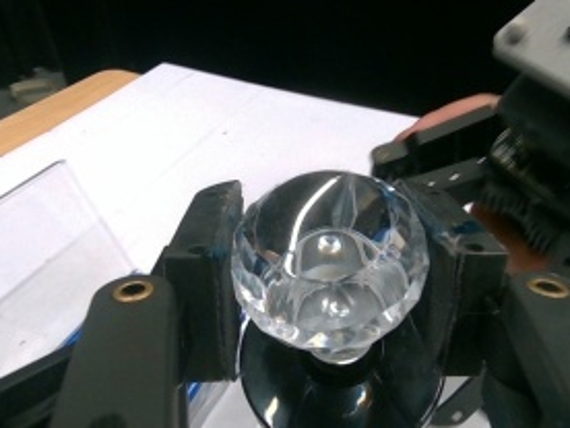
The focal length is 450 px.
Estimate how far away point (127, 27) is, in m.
1.052
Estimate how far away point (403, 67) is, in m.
0.737
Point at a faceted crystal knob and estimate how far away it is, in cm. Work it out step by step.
Location: (329, 257)
Edge pixels: (245, 217), (415, 302)
Apparent span = sqrt((415 - 245)^2 + (302 - 217)^2) = 190 px
True span ≈ 3.9 cm
Distance from the camera = focal length * true span / apparent span = 450 * 3.9 / 190 = 9.2 cm
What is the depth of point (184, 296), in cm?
8.1
